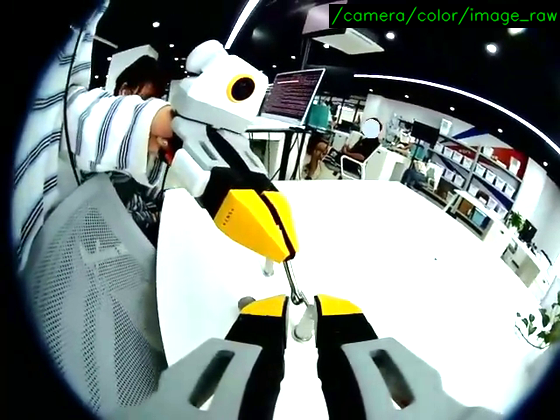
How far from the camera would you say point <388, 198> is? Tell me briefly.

The depth is 69.2 cm.

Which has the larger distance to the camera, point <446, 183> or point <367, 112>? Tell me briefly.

That's point <367, 112>.

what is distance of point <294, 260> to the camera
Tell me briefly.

Somewhere near 31.3 cm.

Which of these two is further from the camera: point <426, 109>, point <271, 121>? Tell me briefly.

Point <426, 109> is the more distant one.

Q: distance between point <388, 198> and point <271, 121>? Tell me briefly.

Straight line: 54.9 cm.

